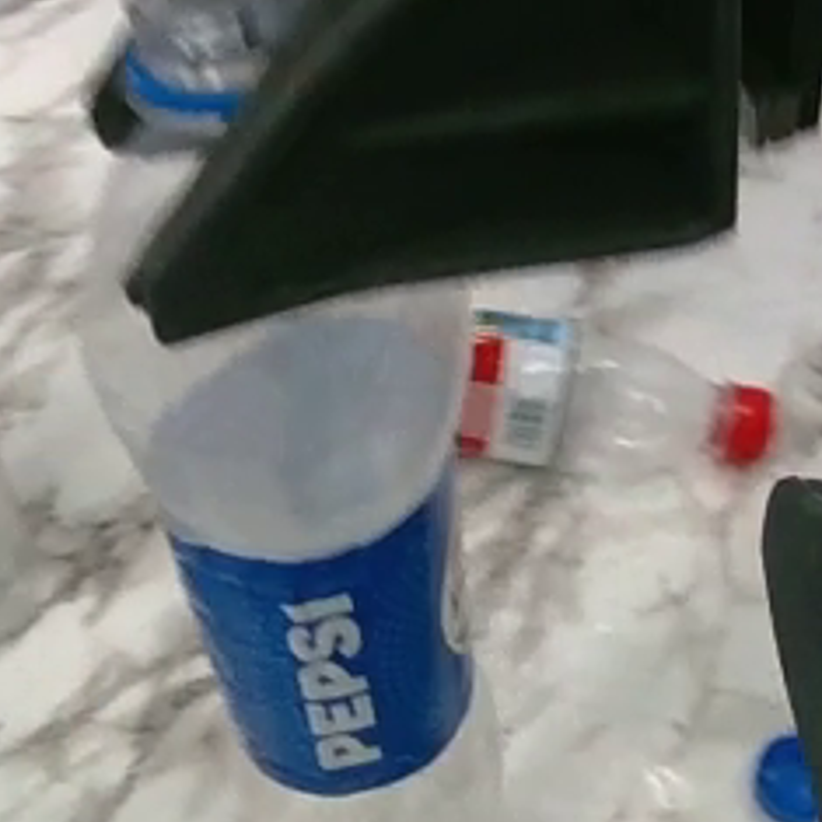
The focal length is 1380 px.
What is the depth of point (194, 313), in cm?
18.8
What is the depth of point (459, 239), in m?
0.193
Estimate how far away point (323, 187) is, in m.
0.183
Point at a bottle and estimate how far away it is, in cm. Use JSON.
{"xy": [285, 438], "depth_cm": 20.6}
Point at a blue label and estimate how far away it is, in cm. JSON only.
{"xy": [341, 652], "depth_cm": 23.6}
